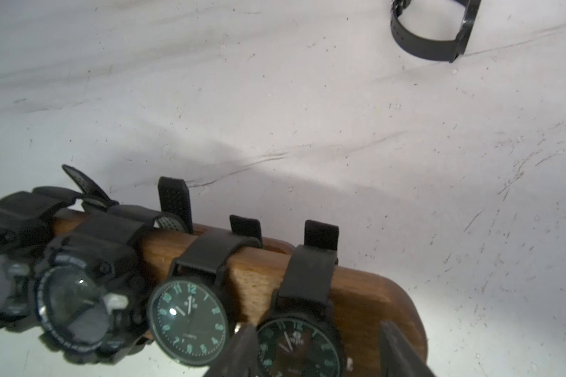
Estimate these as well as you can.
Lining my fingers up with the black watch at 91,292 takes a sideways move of 9.7 cm left.
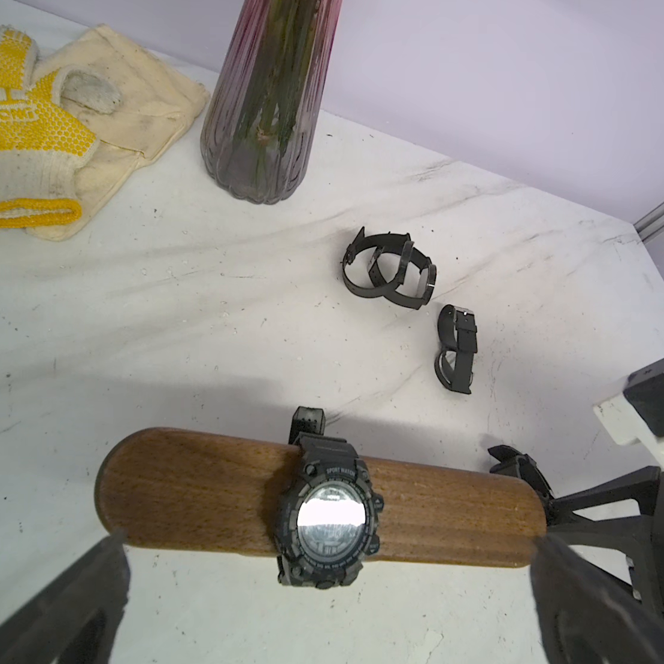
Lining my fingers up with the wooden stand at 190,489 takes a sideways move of 6.6 cm left.
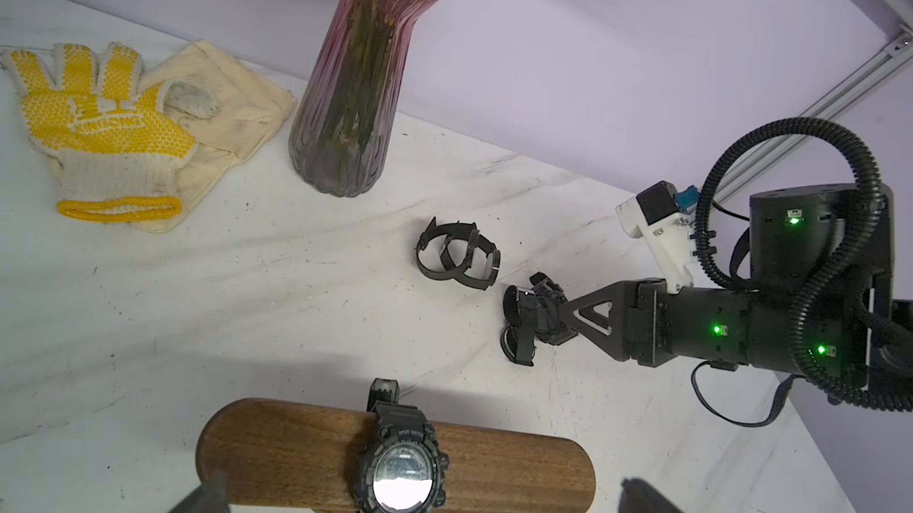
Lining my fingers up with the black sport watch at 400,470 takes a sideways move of 1.5 cm left.
